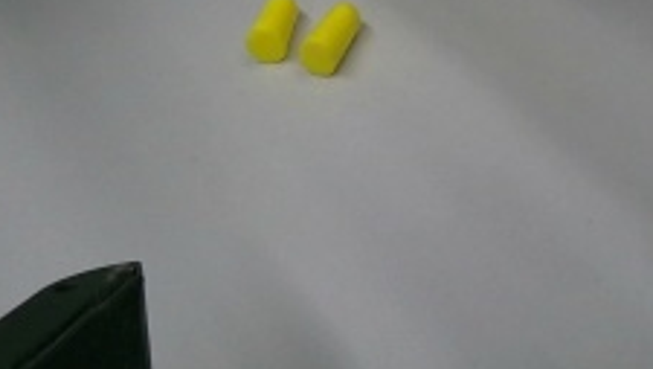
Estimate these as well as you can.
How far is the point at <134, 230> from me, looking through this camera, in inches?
Roughly 6.9 in
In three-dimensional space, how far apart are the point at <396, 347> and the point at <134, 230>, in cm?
Roughly 8.0 cm
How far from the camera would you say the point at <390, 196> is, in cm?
Roughly 16.3 cm
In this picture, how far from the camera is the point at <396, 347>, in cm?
Roughly 13.7 cm
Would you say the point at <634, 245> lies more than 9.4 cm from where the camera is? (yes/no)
Yes
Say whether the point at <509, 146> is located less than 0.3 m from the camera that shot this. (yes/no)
Yes
